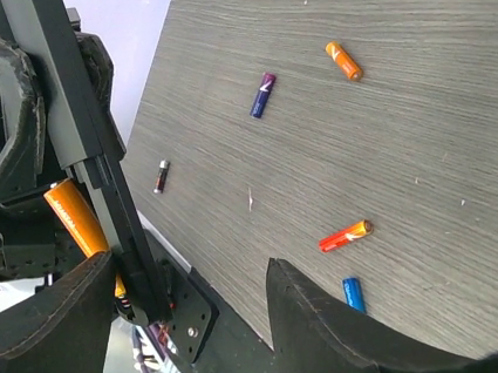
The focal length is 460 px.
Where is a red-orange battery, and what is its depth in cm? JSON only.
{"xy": [359, 230], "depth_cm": 32.0}
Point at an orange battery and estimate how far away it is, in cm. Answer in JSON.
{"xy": [341, 58], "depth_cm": 35.6}
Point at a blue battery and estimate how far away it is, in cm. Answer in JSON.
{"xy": [352, 286], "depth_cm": 32.3}
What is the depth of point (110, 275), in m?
0.139
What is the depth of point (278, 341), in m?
0.127
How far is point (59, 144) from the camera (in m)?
0.142
